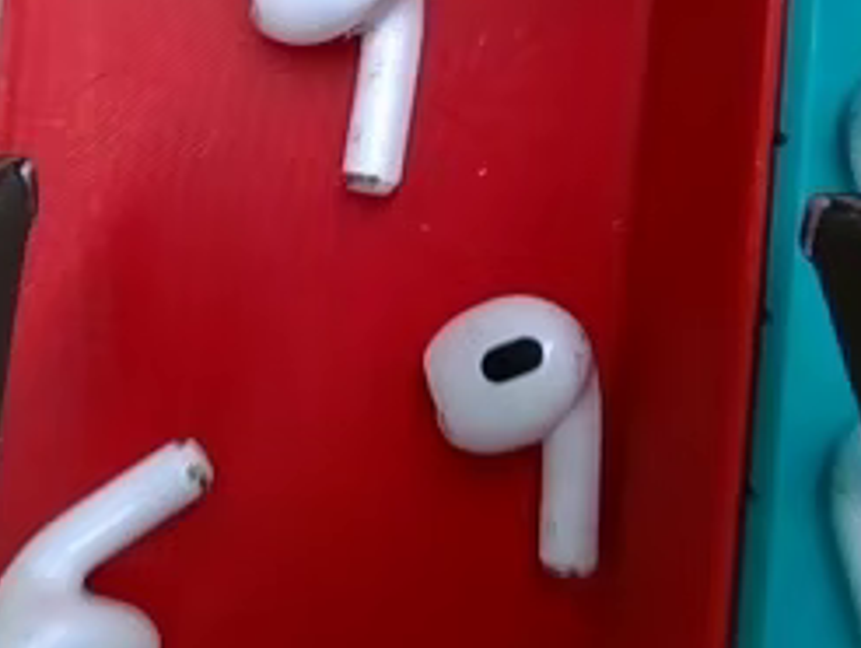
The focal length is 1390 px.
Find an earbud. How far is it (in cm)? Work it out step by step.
Location: (512, 359)
Opposite edges: (490, 304), (571, 572)
Size in pixels = √((571 - 490)² + (572 - 304)²) = 280 px
Physical size ≈ 2.8 cm
Distance = focal length · physical size / size in pixels = 1390 · 2.8 / 280 = 13.9 cm
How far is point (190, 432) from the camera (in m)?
0.142
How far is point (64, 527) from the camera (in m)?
0.138
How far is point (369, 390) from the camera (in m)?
0.144
